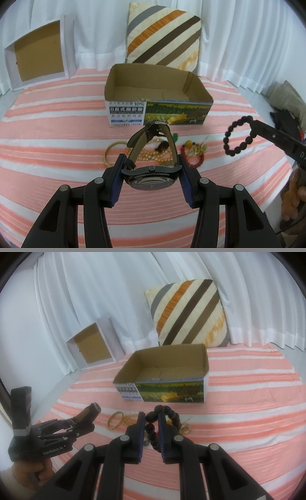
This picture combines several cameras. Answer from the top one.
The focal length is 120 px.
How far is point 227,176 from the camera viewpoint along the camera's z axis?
0.242 meters

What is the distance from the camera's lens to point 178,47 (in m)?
0.505

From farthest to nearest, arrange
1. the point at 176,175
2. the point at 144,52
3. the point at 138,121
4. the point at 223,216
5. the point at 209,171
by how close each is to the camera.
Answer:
the point at 144,52 > the point at 138,121 > the point at 209,171 > the point at 223,216 > the point at 176,175

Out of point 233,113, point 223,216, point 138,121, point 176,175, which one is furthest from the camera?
point 233,113

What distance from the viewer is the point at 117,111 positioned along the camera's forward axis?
0.268 m

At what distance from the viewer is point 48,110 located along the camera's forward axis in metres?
0.299

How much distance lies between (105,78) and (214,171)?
20.79 inches

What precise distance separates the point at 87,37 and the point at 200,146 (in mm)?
661

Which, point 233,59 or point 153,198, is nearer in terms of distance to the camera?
point 153,198

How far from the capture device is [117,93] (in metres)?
0.399

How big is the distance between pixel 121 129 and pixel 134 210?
19.3 centimetres

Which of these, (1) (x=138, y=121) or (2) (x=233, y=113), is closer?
(1) (x=138, y=121)

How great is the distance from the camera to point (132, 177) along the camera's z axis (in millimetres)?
88

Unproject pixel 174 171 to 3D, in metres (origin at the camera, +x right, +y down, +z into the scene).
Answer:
(0.017, 0.037, 0.092)

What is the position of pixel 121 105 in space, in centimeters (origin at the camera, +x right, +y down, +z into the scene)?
(-6.7, -4.1, 25.7)

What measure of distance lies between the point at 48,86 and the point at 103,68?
11.36 inches

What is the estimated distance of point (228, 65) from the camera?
64.2 cm

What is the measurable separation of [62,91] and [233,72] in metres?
1.040

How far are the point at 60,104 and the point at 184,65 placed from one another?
0.582 metres

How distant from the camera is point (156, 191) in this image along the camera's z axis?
206 millimetres

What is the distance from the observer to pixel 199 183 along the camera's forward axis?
7.5 centimetres

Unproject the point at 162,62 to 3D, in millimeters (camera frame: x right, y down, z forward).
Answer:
(44, -295, 540)

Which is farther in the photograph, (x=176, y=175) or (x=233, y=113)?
(x=233, y=113)
